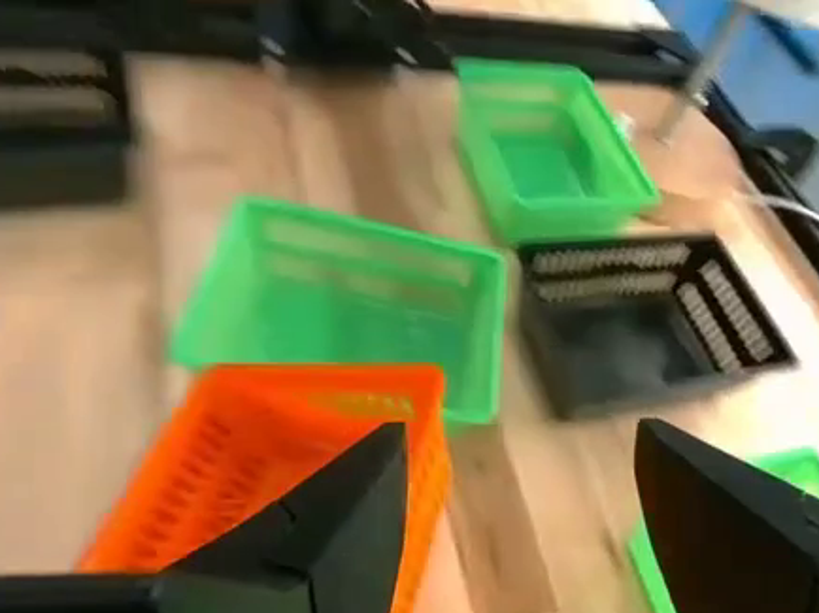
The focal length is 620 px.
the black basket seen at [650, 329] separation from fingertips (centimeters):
33.6
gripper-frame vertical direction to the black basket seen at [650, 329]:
down
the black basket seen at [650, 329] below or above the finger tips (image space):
above
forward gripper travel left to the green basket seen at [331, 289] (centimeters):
25.8
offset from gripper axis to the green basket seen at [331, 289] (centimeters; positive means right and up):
(-9.5, -4.5)
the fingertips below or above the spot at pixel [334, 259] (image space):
below
